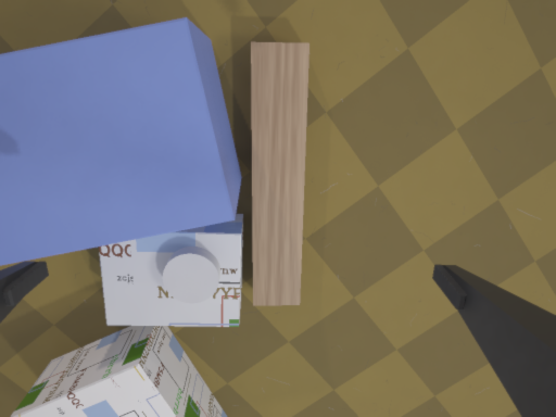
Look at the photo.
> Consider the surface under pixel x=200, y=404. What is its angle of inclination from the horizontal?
roughly 90°
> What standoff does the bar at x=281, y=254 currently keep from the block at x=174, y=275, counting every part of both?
roughly 0.5 cm
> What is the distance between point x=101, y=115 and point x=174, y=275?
roughly 8.5 cm
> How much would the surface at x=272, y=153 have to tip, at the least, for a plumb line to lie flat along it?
roughly 90°
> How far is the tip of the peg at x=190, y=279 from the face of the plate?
roughly 0.9 cm
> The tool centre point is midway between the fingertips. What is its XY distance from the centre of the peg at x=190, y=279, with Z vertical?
roughly 5.1 cm
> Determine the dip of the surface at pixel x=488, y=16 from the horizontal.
roughly 0°
